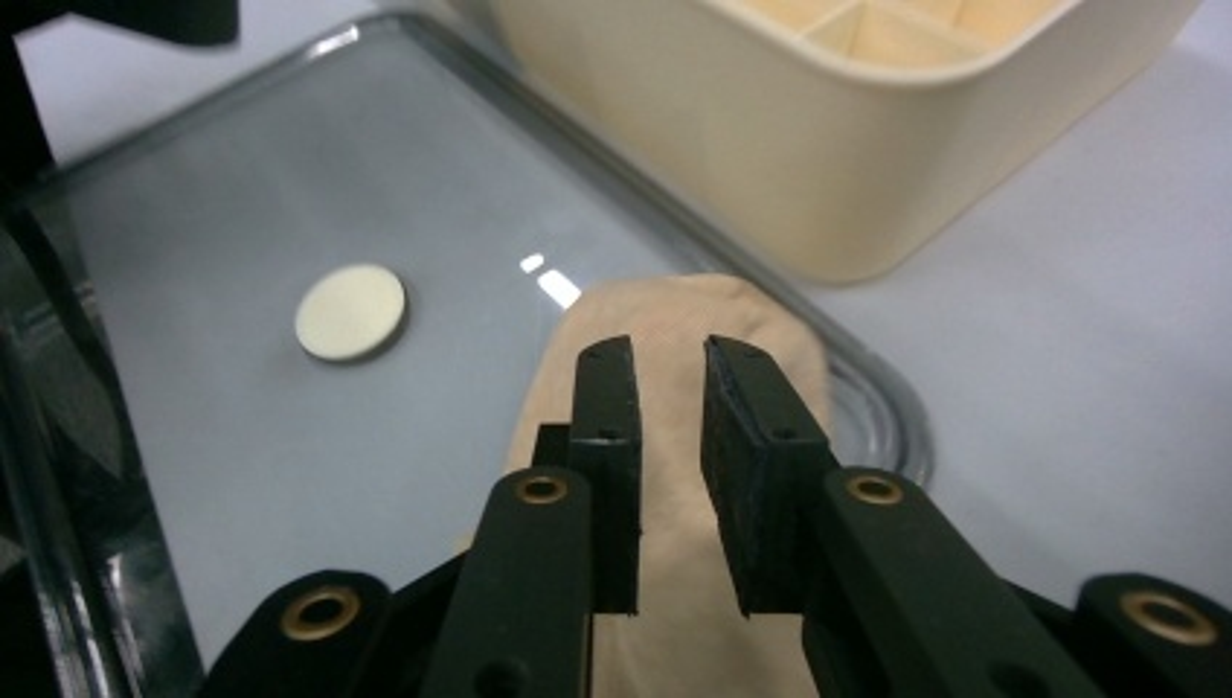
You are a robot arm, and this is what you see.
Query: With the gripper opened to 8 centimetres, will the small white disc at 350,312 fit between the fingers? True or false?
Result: True
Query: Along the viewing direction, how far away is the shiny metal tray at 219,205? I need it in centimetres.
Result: About 23.6 centimetres from the camera.
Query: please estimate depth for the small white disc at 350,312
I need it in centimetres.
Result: Depth: 19.5 centimetres.
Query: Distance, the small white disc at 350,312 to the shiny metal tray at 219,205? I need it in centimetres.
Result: approx 8.9 centimetres
